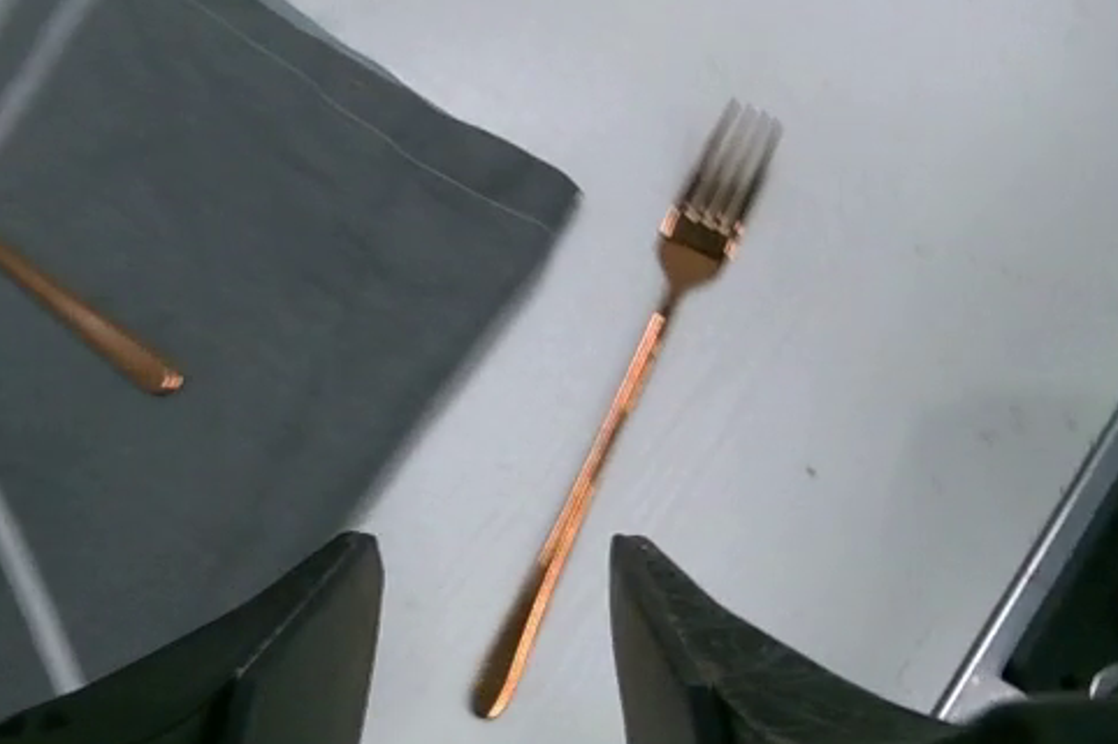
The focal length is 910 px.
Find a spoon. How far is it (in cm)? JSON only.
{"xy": [82, 318], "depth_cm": 28.5}
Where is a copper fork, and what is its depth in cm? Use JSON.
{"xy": [706, 221], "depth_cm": 30.5}
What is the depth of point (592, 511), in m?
0.291
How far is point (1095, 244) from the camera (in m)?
0.318
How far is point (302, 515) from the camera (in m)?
0.280
